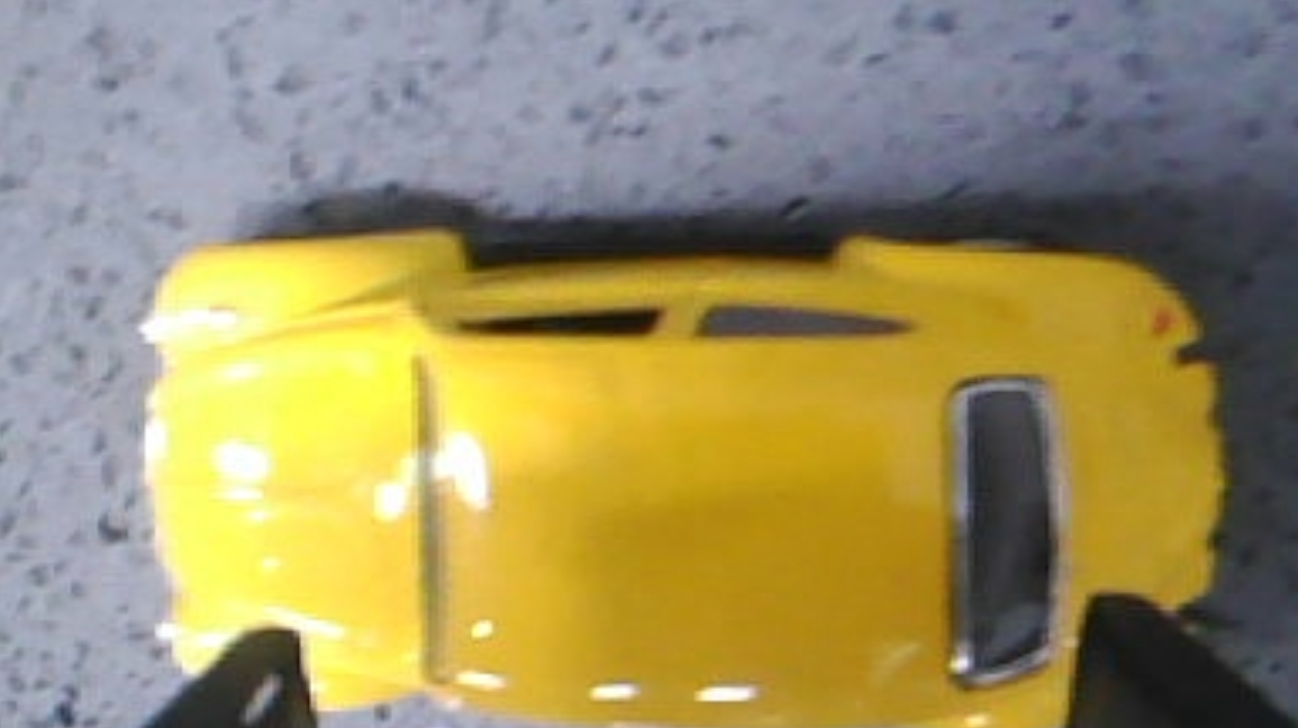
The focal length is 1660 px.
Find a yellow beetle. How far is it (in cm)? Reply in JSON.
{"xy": [736, 493], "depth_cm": 13.6}
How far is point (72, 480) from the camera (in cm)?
18.8
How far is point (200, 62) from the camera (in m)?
0.181
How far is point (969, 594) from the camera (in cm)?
13.7
